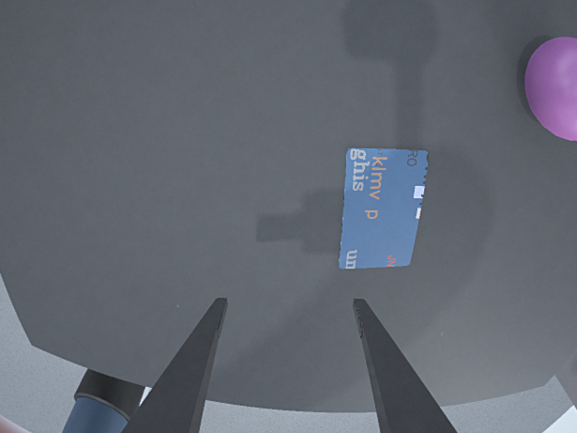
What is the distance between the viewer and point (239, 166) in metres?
0.181

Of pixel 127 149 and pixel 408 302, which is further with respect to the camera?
pixel 408 302

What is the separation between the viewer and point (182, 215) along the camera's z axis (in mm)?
194

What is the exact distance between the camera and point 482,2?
13.2 cm

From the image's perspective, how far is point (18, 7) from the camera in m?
0.121

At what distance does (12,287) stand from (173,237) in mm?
230

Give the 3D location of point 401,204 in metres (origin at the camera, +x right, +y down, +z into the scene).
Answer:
(0.074, -0.008, 0.191)

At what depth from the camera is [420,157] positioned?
177 mm

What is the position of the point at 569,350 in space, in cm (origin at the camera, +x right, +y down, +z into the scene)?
(43.6, 21.0, 30.0)

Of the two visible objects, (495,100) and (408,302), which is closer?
(495,100)

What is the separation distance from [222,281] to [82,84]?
0.558 feet

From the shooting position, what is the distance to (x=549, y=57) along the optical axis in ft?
0.364

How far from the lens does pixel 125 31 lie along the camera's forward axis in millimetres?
142

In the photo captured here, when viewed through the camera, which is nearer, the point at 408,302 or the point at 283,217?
the point at 283,217

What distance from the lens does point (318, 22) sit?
14.4cm

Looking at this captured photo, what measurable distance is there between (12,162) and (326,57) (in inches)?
9.73

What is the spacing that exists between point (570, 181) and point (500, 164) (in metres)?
0.093

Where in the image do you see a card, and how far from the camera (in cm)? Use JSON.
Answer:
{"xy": [381, 207], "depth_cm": 19.2}

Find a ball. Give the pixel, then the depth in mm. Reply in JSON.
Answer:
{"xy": [570, 88], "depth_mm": 104}
